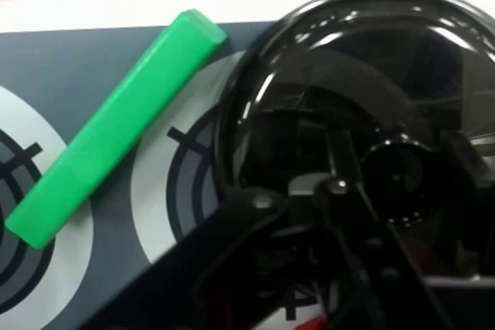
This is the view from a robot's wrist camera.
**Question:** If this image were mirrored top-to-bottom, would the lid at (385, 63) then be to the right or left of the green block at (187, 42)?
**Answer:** Right

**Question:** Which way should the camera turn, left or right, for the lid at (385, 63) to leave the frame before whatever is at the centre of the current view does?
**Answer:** Left

